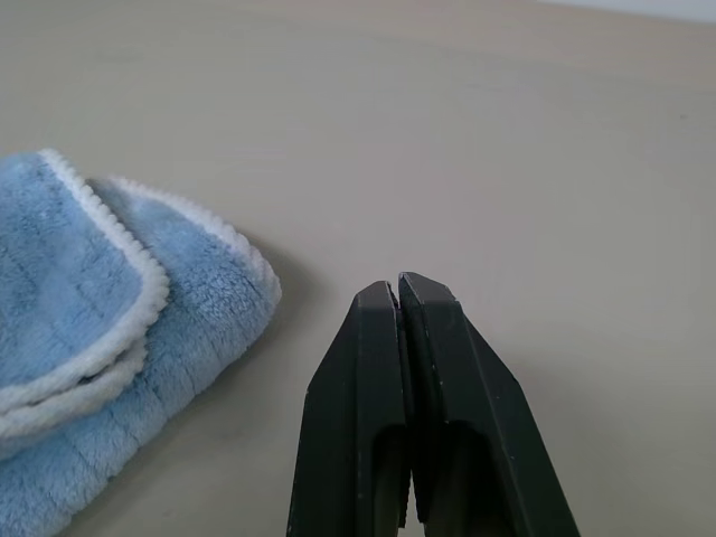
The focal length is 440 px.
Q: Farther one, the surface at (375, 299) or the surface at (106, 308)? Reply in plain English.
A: Of the surface at (375, 299) and the surface at (106, 308), the more remote from the camera is the surface at (106, 308).
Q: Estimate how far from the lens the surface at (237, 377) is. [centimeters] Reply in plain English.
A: The distance from the camera to the surface at (237, 377) comes out to 14.8 cm.
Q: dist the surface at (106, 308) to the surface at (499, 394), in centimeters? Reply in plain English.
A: The vector from the surface at (106, 308) to the surface at (499, 394) has a length of 12.3 cm.
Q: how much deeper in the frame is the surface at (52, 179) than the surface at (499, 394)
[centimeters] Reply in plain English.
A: Behind the surface at (499, 394), at a greater camera distance, sits the surface at (52, 179), by 10.2 cm.
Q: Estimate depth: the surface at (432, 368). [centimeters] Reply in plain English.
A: By my estimate, the surface at (432, 368) is 6.5 cm from the camera.
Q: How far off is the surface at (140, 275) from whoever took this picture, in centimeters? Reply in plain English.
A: From where the picture was taken, the surface at (140, 275) is about 13.9 cm away.
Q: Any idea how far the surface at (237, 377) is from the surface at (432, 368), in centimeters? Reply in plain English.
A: The surface at (237, 377) and the surface at (432, 368) sit about 9.9 cm from each other.
